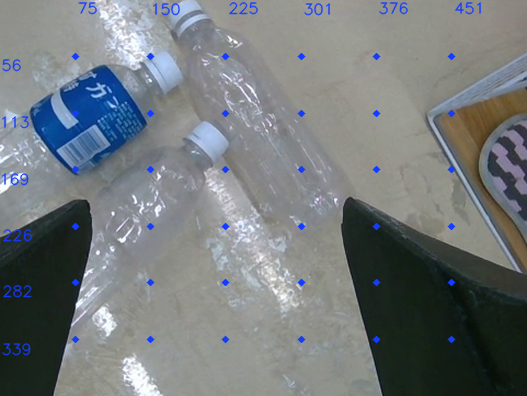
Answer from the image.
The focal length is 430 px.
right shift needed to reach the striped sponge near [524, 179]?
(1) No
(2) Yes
2
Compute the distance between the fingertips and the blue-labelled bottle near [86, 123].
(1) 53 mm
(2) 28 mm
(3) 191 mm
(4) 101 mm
3
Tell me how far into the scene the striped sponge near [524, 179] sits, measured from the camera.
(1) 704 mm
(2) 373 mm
2
